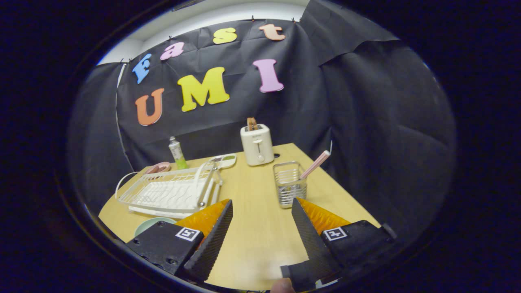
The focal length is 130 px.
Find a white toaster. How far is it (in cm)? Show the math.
Pixel: (257, 147)
Endpoints: (243, 147), (271, 141)
Span in pixels = √((271 - 243)² + (147 - 141)²) = 29 px
Physical span ≈ 12.0 cm
Depth = focal length × physical span / span in pixels = 130 × 12.0 / 29 = 53.8 cm
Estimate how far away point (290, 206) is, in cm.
27.9
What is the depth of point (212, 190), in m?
0.404
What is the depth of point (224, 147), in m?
0.843
